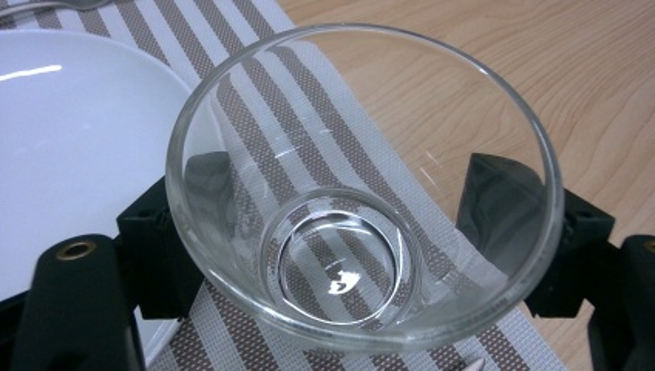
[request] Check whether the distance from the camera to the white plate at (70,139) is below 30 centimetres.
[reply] yes
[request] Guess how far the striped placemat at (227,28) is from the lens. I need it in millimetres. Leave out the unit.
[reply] 217
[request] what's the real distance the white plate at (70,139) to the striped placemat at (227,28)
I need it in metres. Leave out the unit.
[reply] 0.113
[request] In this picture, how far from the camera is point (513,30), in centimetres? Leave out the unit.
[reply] 24.0
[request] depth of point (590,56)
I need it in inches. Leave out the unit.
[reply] 9.3
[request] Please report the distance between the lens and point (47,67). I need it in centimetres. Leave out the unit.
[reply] 18.0
